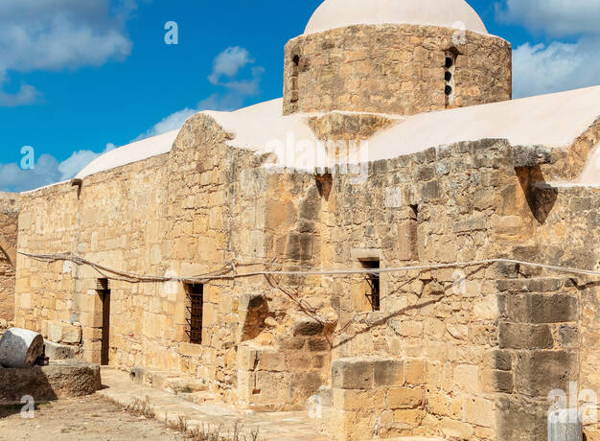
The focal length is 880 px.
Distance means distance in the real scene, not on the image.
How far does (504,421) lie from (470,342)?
0.81 metres

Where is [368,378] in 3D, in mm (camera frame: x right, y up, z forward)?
(664, -1521, 8552)

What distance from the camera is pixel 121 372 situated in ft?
46.5

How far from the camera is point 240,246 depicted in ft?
35.4

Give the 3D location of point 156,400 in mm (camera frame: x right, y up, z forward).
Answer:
(-1766, -2215, 10979)

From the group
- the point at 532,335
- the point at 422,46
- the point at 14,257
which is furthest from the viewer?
the point at 14,257

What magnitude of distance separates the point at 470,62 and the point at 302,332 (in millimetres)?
4437

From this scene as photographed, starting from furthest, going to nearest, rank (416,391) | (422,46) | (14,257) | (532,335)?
(14,257) > (422,46) > (416,391) > (532,335)

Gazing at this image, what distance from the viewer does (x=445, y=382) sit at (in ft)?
27.9

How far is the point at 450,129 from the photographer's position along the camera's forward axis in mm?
9765

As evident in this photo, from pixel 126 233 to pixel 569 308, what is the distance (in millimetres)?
8809

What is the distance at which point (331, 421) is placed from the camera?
8.64 m

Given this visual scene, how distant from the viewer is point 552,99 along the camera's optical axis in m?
9.17

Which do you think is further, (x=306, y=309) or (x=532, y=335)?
(x=306, y=309)

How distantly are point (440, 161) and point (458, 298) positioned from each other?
1.36 m

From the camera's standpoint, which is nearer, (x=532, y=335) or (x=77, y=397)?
(x=532, y=335)

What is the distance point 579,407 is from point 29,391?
277 inches

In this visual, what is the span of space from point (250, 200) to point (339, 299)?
5.25 ft

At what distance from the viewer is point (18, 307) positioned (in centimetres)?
1993

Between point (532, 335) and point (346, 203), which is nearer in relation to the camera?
point (532, 335)

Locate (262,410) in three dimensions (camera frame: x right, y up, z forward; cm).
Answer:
(-42, -214, 998)

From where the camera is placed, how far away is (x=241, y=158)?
10846mm

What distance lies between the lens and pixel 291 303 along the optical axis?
10.3 metres
